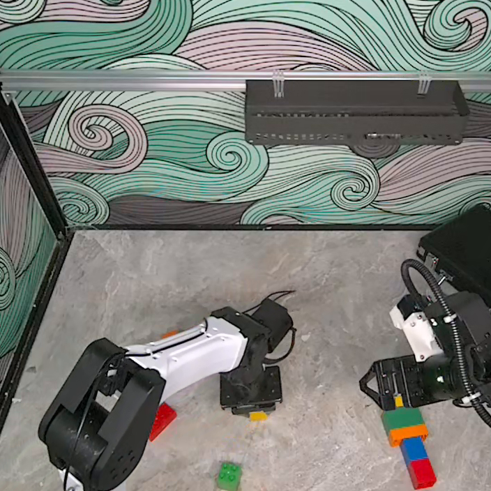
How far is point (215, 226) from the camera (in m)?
1.270
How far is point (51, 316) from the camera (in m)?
1.077
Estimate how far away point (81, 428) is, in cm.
50.1
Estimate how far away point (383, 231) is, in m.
1.257
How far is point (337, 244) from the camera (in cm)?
121.6
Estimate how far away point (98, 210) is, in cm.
124.9
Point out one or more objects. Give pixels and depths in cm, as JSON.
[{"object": "orange long lego brick", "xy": [395, 436], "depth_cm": 88.2}, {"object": "blue square lego brick", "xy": [413, 448], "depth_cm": 87.3}, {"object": "green square lego brick", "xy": [229, 473], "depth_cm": 82.4}, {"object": "red square lego brick", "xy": [422, 477], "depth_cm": 83.3}]
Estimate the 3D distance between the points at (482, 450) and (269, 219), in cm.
69.3
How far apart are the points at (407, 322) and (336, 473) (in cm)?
33.2
